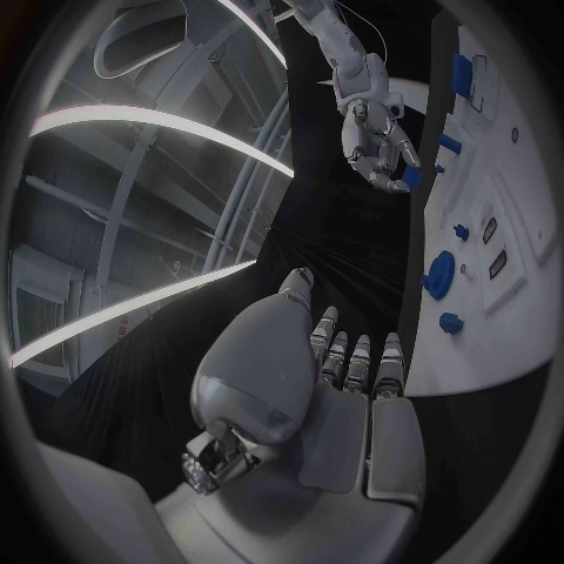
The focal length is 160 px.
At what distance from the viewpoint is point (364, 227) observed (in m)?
1.242

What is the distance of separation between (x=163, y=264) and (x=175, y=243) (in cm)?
32.9

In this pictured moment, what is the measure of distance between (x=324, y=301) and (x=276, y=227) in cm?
88.3

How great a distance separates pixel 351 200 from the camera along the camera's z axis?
136.1cm

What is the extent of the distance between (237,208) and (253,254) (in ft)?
2.830

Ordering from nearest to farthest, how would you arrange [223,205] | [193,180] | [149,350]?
[149,350] → [193,180] → [223,205]

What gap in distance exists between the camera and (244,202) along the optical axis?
2.770 meters

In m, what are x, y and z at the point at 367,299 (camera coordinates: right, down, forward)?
(0.578, 0.088, 1.032)

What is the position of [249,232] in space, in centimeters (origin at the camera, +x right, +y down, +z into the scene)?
(-67.6, -80.4, 303.9)

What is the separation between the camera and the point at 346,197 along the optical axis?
4.576ft

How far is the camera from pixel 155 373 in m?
0.564

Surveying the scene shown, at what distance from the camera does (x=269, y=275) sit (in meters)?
1.453

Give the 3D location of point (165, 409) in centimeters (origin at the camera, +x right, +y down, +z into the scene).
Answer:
(-47.9, 40.7, 46.3)

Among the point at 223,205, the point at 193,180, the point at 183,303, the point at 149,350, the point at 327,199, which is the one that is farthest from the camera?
the point at 223,205

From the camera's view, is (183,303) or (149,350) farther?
(183,303)

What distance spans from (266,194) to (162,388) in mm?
3145

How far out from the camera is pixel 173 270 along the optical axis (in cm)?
222.5

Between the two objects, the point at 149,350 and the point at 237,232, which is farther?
the point at 237,232

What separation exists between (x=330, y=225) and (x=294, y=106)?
3.221 ft

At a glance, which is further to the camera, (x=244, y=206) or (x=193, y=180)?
(x=244, y=206)

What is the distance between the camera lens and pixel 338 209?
1.399m

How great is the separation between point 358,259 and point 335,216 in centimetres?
41.2

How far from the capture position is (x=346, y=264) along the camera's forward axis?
1.217 meters
